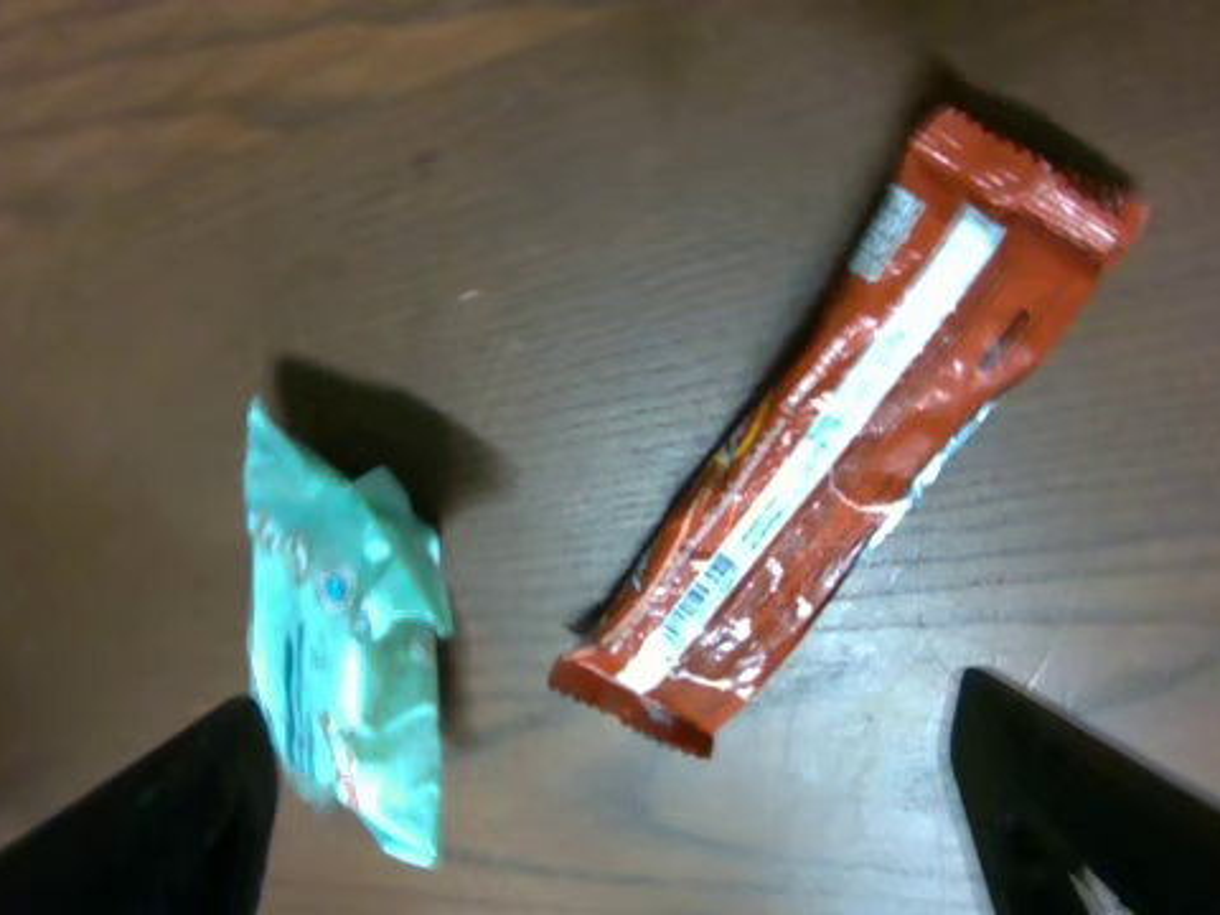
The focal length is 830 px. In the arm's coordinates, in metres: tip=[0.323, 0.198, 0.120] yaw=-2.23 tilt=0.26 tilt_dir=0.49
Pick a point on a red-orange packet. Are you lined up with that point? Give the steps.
Red-orange packet: at (997, 237)
Going straight down, the gripper lands at: (712, 432)
Error right in the picture ≈ 0.059 m
Error up in the picture ≈ 0.051 m
Picture right, in the arm's axes = (cos(yaw), sin(yaw)) = (cos(-2.23), sin(-2.23)) = (-0.612, -0.790)
Picture up, in the arm's axes = (-sin(yaw), cos(yaw)) = (0.790, -0.612)
Move = error right × picture right + error up × picture up = 0.059 × (-0.612, -0.790) + 0.051 × (0.790, -0.612) = (0.004, -0.078) m
Target = tip + move = (0.323, 0.198) + (0.004, -0.078) = (0.327, 0.120) m
Distance to move = √(0.004² + (-0.078)²) = 0.078 m
Lined up (within 0.02 m)? 0.078 ≥ 0.02, so no
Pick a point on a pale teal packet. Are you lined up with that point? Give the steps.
Pale teal packet: at (349, 606)
Going straight down, the gripper lands at: (712, 432)
Error right in the picture ≈ -0.084 m
Error up in the picture ≈ -0.040 m
Picture right, in the arm's axes = (cos(yaw), sin(yaw)) = (cos(-2.23), sin(-2.23)) = (-0.612, -0.790)
Picture up, in the arm's axes = (-sin(yaw), cos(yaw)) = (0.790, -0.612)
Move = error right × picture right + error up × picture up = -0.084 × (-0.612, -0.790) + (-0.040) × (0.790, -0.612) = (0.020, 0.091) m
Target = tip + move = (0.323, 0.198) + (0.020, 0.091) = (0.343, 0.289) m
Distance to move = √(0.020² + 0.091²) = 0.093 m
Lined up (within 0.02 m)? 0.093 ≥ 0.02, so no
